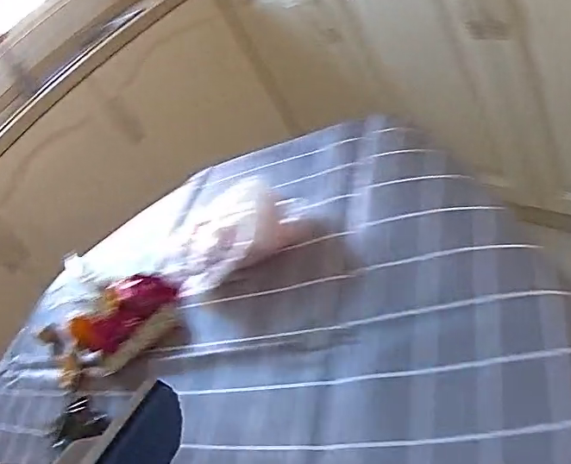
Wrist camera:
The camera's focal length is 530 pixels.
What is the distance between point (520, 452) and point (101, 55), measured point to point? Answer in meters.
1.32
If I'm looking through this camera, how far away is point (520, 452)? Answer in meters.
0.20
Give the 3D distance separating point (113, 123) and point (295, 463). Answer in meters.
1.22
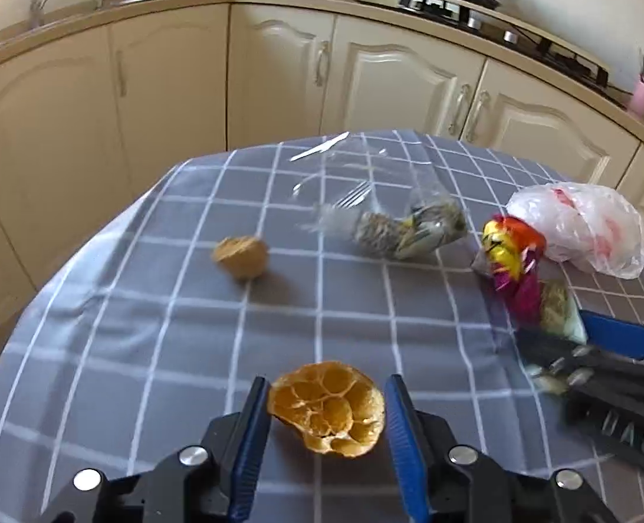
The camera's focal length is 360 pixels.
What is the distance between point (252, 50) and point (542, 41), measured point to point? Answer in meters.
0.89
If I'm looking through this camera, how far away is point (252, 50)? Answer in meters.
1.02
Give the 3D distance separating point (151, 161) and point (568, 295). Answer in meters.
1.17
